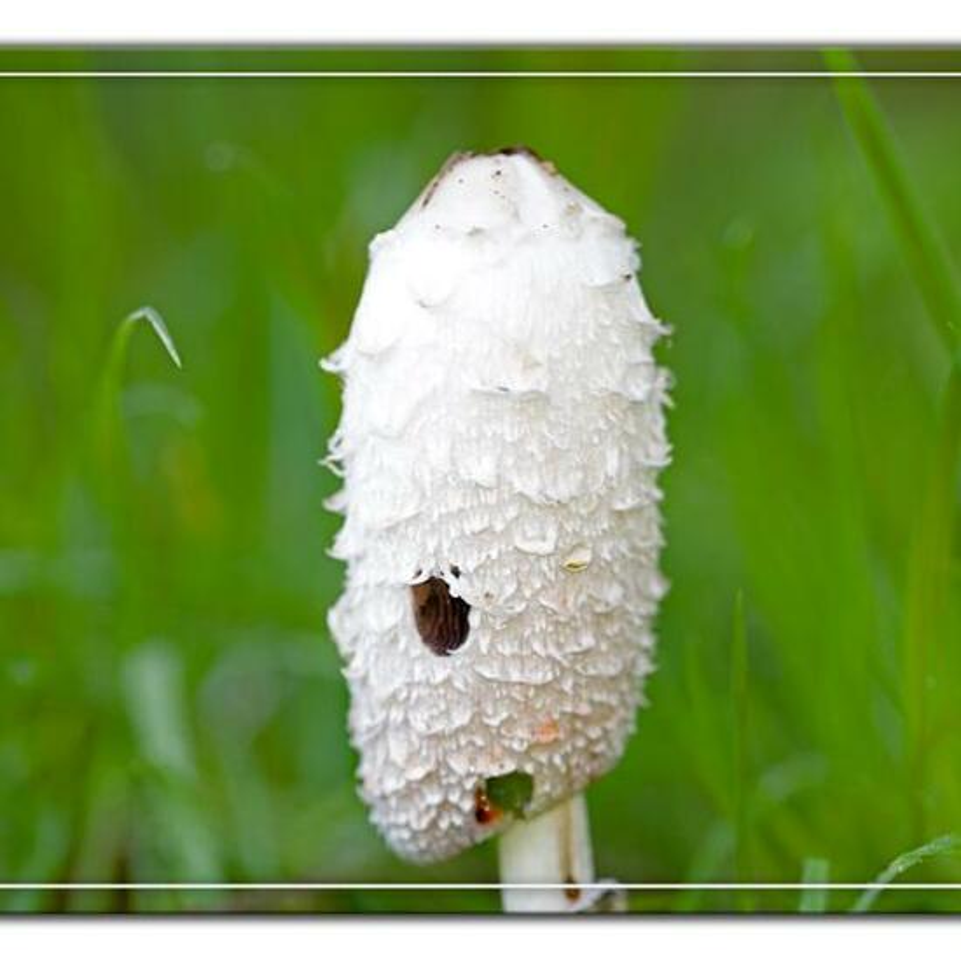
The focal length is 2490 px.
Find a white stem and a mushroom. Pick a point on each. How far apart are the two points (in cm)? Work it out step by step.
White stem: pixel (547, 860), depth ≈ 36.6 cm
Mushroom: pixel (498, 516), depth ≈ 33.1 cm
Difference across the image ≈ 5.2 cm
Depth difference = 36.6 − 33.1 = 3.5 cm
Distance = √(difference across the image² + depth difference²) = √(5.2² + 3.5²) = 6.3 cm
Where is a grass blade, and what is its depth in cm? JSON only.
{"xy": [741, 748], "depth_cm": 36.6}
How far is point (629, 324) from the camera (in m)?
0.338
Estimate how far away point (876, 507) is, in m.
0.429
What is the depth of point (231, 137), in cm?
43.3
